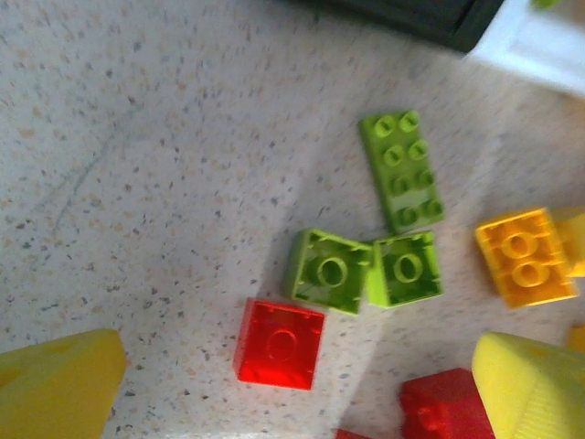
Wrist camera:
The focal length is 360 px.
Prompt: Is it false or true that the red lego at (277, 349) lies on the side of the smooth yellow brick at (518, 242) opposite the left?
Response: False.

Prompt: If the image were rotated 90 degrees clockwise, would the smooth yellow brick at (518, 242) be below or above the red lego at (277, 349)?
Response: Below.

